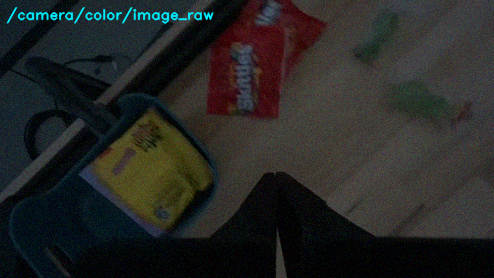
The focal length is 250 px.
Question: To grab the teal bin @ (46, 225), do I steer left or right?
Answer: Left

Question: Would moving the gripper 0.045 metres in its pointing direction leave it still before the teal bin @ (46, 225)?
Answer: Yes

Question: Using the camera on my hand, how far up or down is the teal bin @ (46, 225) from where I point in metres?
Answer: Down 0.082 metres

